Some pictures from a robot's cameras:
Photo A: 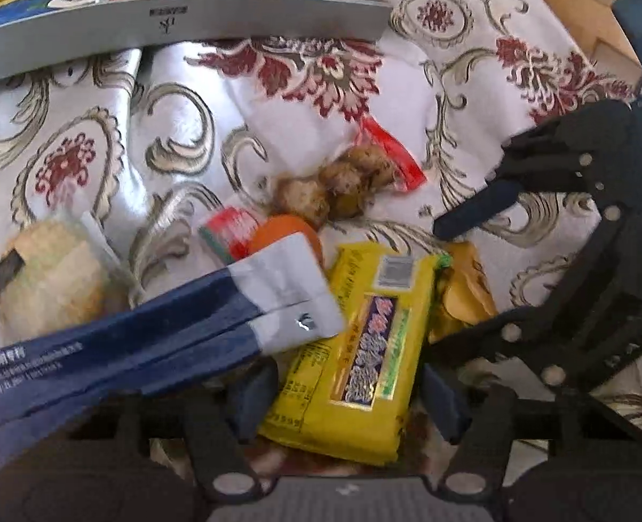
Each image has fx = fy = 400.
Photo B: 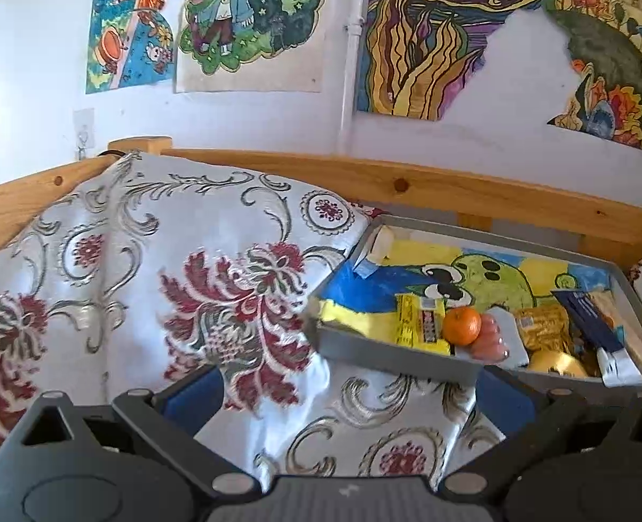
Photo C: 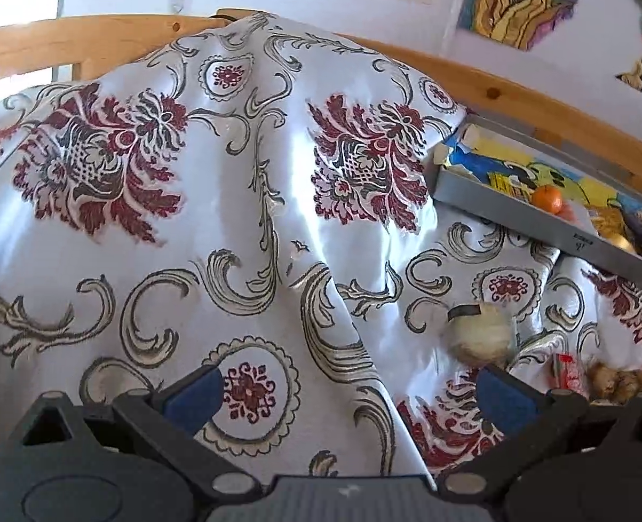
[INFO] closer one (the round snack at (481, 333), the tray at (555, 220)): the round snack
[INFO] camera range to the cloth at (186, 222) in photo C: 28.0 cm
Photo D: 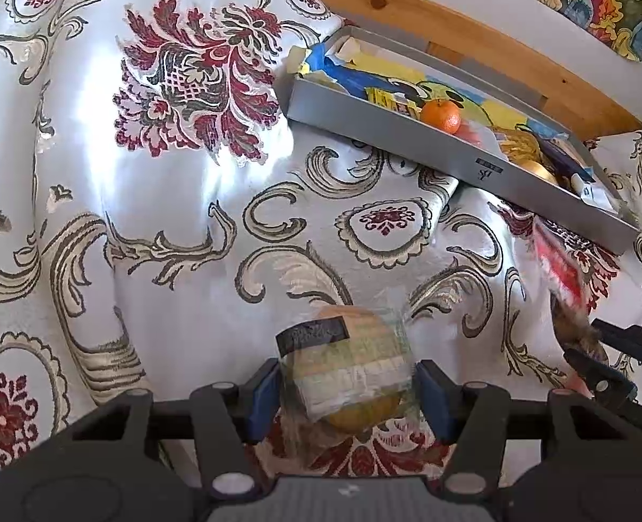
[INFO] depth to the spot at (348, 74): 40.0 cm
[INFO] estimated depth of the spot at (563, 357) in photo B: 28.8 cm
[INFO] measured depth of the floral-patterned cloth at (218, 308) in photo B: 34.9 cm
